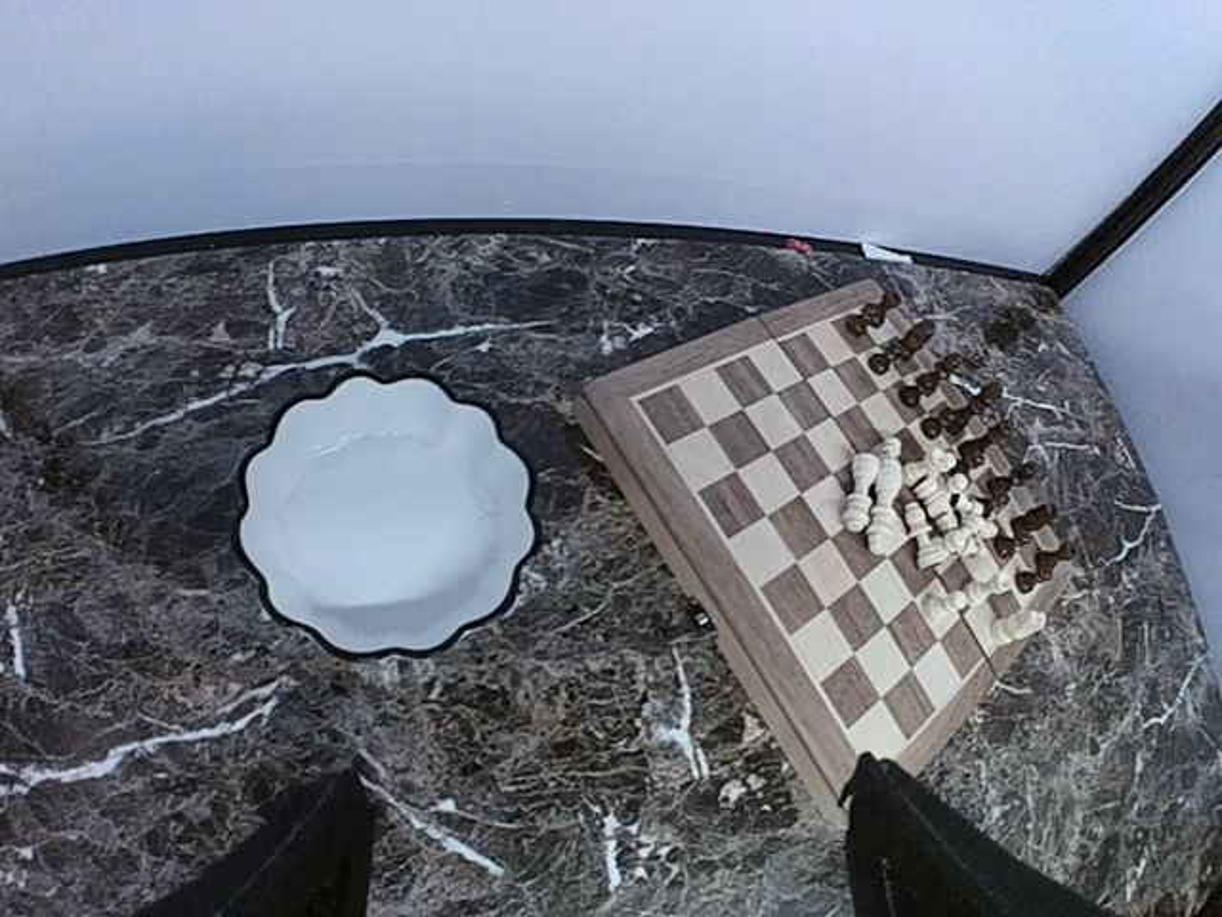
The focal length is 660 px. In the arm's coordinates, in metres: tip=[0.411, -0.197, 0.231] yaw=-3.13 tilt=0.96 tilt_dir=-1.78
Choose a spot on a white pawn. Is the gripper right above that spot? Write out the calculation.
White pawn: at (854, 516)
Going straight down, the gripper lands at: (472, 797)
Offset right in the picture: about 0.203 m
Offset up in the picture: about 0.146 m
Picture right, in the arm's axes = (cos(yaw), sin(yaw)) = (cos(-3.13), sin(-3.13)) = (-1.000, -0.012)
Picture up, in the arm's axes = (-sin(yaw), cos(yaw)) = (0.012, -1.000)
Move = offset right * picture right + offset up * picture up = 0.203 * (-1.000, -0.012) + 0.146 * (0.012, -1.000) = (-0.201, -0.148) m
Goal = tip + move = (0.411, -0.197) + (-0.201, -0.148) = (0.210, -0.345) m
Length of the move = sqrt((-0.201)^2 + (-0.148)^2) = 0.250 m
Lined up (within 0.02 m)? 0.250 >= 0.02, so no
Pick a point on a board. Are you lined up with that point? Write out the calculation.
Board: at (728, 434)
Going straight down, the gripper lands at: (472, 797)
Offset right in the picture: about 0.131 m
Offset up in the picture: about 0.196 m
Picture right, in the arm's axes = (cos(yaw), sin(yaw)) = (cos(-3.13), sin(-3.13)) = (-1.000, -0.012)
Picture up, in the arm's axes = (-sin(yaw), cos(yaw)) = (0.012, -1.000)
Move = offset right * picture right + offset up * picture up = 0.131 * (-1.000, -0.012) + 0.196 * (0.012, -1.000) = (-0.129, -0.198) m
Goal = tip + move = (0.411, -0.197) + (-0.129, -0.198) = (0.282, -0.395) m
Length of the move = sqrt((-0.129)^2 + (-0.198)^2) = 0.236 m
Lined up (within 0.02 m)? 0.236 >= 0.02, so no
